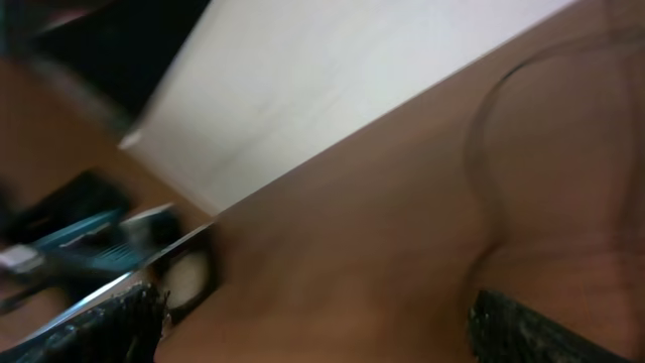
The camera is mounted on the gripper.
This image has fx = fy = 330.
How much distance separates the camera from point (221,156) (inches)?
~36.1 inches
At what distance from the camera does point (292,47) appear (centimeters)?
~62.6 centimeters
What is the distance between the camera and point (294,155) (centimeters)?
~82.6 centimeters
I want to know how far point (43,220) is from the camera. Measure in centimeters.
~33.6 centimeters
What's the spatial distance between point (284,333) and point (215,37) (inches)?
~22.5 inches
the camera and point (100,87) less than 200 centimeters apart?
Yes
